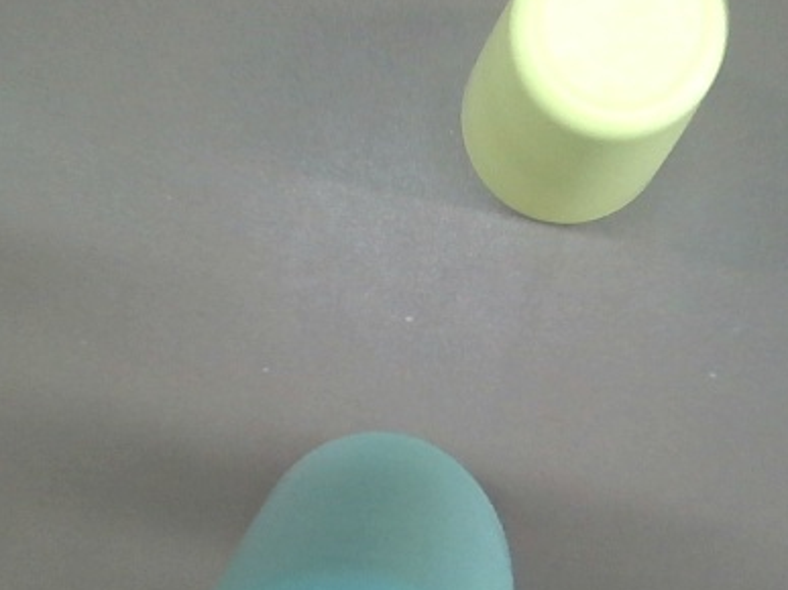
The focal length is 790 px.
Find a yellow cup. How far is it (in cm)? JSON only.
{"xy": [595, 70], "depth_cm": 20.1}
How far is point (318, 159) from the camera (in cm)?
28.6
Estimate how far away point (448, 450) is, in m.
0.291
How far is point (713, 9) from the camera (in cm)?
20.1
